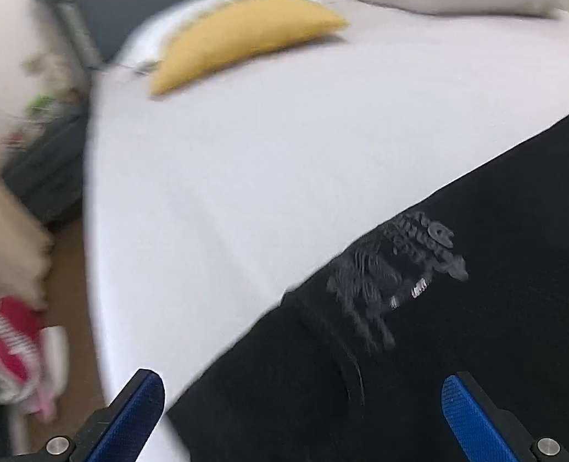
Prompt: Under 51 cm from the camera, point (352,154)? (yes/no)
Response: Yes

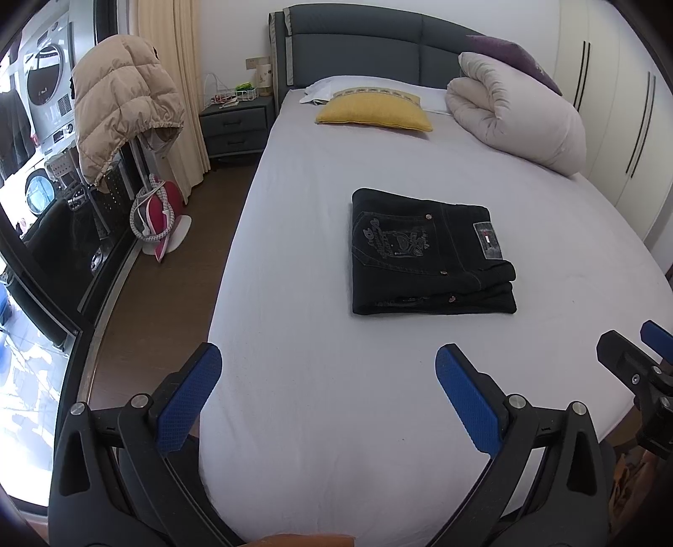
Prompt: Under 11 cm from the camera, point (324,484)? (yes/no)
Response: No

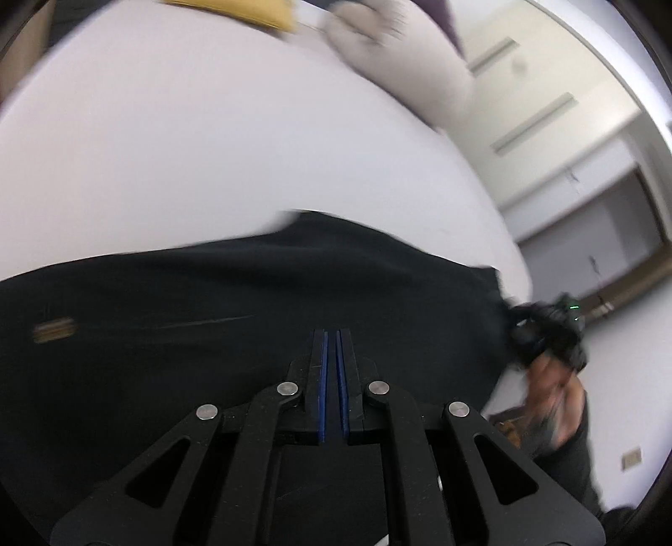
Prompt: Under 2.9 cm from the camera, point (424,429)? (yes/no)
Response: No

